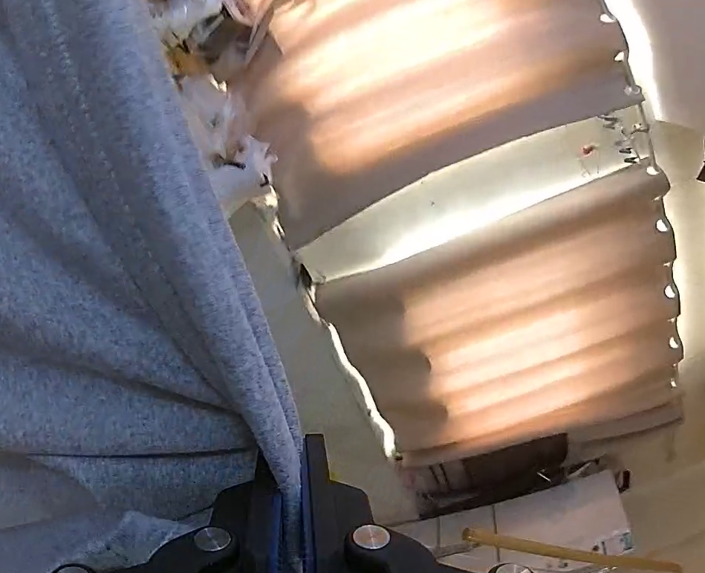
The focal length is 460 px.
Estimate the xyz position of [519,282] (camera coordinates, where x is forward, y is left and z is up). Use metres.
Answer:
(1.782, -0.676, 0.024)

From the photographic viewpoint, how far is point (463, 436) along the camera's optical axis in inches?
83.25

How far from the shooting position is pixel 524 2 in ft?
4.349

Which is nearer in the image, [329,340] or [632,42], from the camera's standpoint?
[632,42]

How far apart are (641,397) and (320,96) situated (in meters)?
2.069

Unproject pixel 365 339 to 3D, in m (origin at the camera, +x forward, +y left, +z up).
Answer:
(1.911, -0.057, -0.217)

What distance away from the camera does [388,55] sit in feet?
4.742

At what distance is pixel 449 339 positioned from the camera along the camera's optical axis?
6.227 ft

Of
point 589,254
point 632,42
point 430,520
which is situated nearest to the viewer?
point 632,42

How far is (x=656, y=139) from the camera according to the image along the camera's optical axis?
4.777 ft

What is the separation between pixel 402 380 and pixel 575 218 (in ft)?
3.310

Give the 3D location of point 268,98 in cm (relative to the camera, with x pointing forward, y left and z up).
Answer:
(151.5, 27.6, 66.6)

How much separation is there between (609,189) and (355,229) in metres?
1.035

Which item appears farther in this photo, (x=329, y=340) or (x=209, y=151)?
(x=329, y=340)

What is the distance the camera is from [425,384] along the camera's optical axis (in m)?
1.995

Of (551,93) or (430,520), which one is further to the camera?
(430,520)

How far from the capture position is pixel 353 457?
2.161 metres

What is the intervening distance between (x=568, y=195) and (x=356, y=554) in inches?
71.33

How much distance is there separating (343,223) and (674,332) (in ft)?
5.494

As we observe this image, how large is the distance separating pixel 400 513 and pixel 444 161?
1.862 metres

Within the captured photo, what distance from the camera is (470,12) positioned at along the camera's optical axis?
136.0 centimetres

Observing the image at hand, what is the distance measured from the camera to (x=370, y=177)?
1.637 meters

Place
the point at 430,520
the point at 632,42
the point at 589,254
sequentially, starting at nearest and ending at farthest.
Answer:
the point at 632,42 < the point at 589,254 < the point at 430,520
